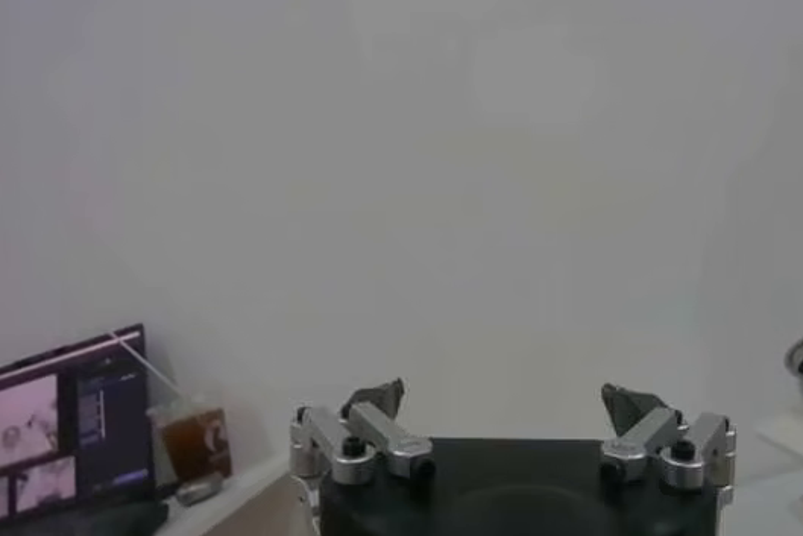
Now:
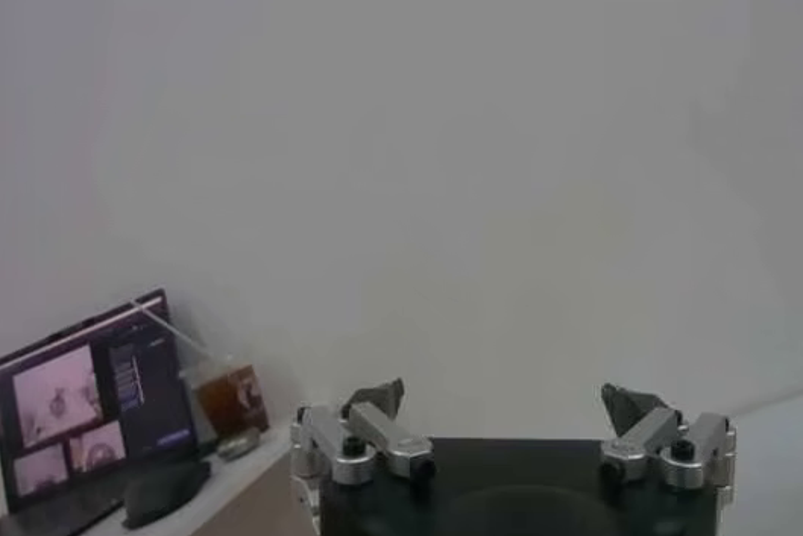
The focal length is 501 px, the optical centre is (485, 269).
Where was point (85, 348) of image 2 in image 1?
[51, 377]
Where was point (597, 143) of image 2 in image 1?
[578, 223]
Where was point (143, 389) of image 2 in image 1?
[106, 424]
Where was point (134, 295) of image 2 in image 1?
[111, 328]
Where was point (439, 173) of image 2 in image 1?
[429, 237]
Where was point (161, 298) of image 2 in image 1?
[139, 332]
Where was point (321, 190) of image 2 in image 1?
[314, 242]
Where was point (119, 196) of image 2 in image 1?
[114, 229]
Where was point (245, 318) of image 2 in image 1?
[222, 359]
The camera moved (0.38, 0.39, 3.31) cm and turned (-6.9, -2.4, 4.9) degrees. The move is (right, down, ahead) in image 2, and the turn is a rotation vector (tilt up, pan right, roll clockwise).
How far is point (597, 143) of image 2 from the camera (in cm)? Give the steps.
Same point in image 1: (578, 223)
Lens distortion: small
Without the rotation = (578, 223) rotated by (6.9, 2.4, -4.9) degrees = (595, 152)
Parallax in y = 152 - 143 = 9 px, too small to triangulate
Estimated depth ≈ 64.4 cm
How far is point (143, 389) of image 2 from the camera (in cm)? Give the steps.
Same point in image 1: (106, 424)
Lens distortion: small
Without the rotation = (106, 424) rotated by (6.9, 2.4, -4.9) degrees = (160, 385)
Parallax in x = 160 - 143 = 17 px
Pixels from centre = 160 - 485 = -325 px
Depth = (focal length × move right - pixels from centre × move ahead) / parallax = (501 × 0.38 - (-325) × 3.31) / 17 = (190.38 - (-1075.75)) / 17 = 1266.13 / 17 = 74.5 cm
